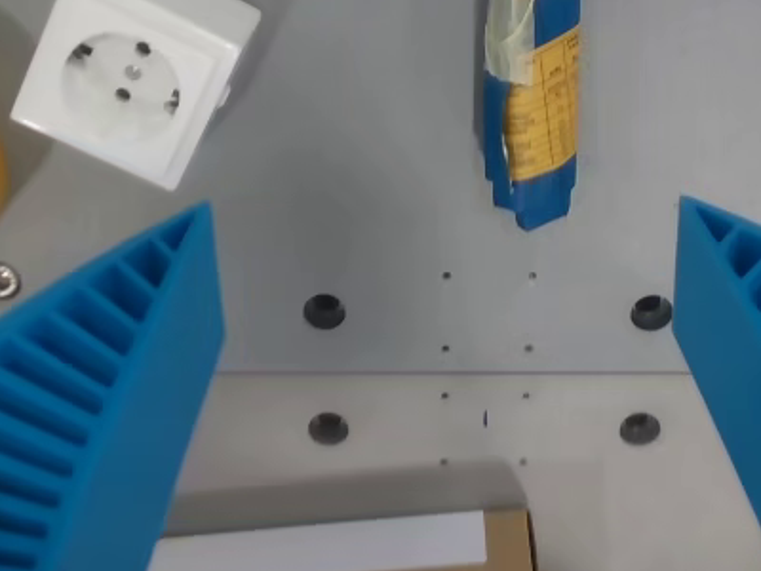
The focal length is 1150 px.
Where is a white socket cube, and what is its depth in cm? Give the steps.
Pixel: (139, 50)
Edge pixels: (47, 21), (222, 100)
Size in pixels = sqrt((222 - 47)^2 + (100 - 21)^2) = 192 px
Physical size: about 6.3 cm
Distance from the camera = focal length * physical size / size in pixels = 1150 * 6.3 / 192 = 37.7 cm
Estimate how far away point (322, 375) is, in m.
0.508
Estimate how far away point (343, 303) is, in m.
0.492
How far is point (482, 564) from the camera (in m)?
0.506
